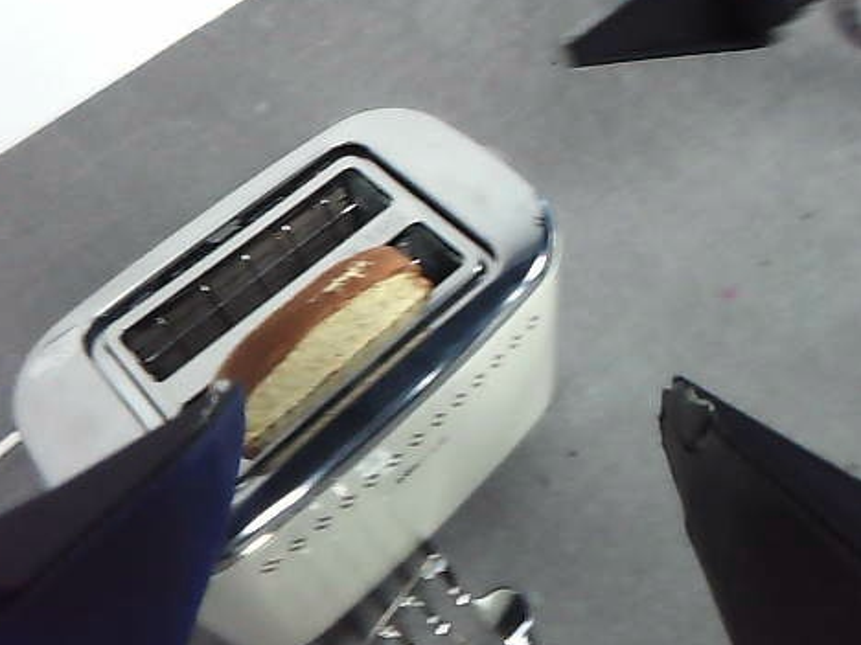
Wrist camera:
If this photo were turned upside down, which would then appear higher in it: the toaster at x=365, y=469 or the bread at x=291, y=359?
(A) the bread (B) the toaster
(B)
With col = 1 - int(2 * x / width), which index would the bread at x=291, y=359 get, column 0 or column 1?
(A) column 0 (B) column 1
(B)
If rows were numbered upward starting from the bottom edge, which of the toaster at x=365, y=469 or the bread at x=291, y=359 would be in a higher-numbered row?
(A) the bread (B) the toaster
(A)
